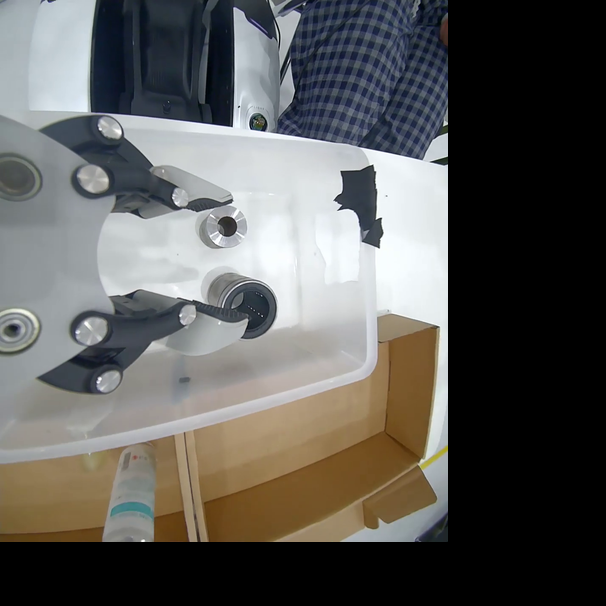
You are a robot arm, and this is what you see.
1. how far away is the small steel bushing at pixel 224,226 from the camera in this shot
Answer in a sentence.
The small steel bushing at pixel 224,226 appears at a camera distance of 7.2 inches.
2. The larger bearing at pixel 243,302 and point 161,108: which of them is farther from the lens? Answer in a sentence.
Of the larger bearing at pixel 243,302 and point 161,108, the one sitting further away is point 161,108.
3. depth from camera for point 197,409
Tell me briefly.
The distance from the camera to point 197,409 is 5.3 inches.
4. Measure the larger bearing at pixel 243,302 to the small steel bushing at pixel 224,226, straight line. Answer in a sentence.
The vector from the larger bearing at pixel 243,302 to the small steel bushing at pixel 224,226 has a length of 3.0 inches.
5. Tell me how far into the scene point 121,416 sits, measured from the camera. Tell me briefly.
In camera coordinates, point 121,416 has a depth of 5.1 inches.
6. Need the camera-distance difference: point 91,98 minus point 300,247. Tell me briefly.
The extra depth of point 91,98 over point 300,247 is 5.7 inches.
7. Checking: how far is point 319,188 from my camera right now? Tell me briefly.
Measured from the camera, point 319,188 is 8.0 inches away.
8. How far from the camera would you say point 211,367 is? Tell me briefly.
Point 211,367 has a depth from the camera of 7.2 inches.
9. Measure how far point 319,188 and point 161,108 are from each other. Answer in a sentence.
The actual distance between point 319,188 and point 161,108 is close to 20.0 inches.
